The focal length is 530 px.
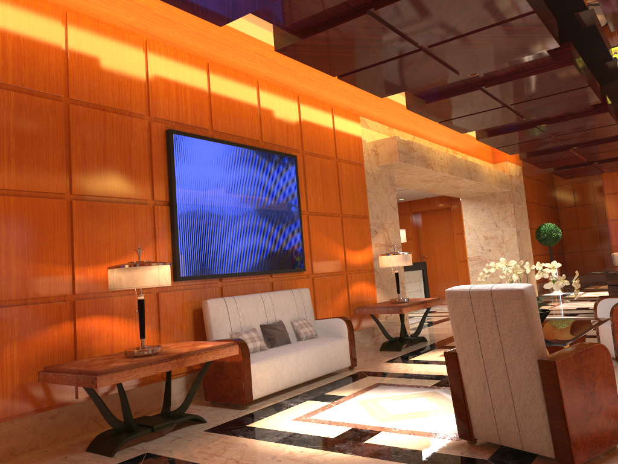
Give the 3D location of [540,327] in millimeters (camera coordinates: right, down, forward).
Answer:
(1222, 618, 2824)

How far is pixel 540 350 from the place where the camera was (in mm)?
2798

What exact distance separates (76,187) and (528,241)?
40.9 ft

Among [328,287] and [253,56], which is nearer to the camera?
[253,56]

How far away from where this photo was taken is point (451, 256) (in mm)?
15993

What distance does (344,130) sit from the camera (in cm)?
788

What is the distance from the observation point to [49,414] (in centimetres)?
398

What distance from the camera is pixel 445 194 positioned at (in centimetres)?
1304

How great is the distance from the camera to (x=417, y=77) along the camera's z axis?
627 cm

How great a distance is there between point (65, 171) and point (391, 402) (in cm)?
324

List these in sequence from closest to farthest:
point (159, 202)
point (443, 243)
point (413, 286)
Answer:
point (159, 202), point (413, 286), point (443, 243)

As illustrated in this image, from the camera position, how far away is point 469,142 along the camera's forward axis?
40.7ft

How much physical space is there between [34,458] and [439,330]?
6542 millimetres

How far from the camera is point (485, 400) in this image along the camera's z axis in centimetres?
309

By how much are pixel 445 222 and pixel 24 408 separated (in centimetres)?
1385

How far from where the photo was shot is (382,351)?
710 centimetres

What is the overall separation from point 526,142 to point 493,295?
8331 mm

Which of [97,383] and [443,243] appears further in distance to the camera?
[443,243]

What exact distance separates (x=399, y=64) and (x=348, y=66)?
1.89 ft

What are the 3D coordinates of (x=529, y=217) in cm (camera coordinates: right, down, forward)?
(652, 21, 1580)

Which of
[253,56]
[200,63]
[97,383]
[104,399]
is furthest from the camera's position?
[253,56]

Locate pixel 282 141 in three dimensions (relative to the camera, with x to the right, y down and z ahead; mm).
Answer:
(-333, -852, 6621)

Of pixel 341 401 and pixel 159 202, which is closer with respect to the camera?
pixel 341 401
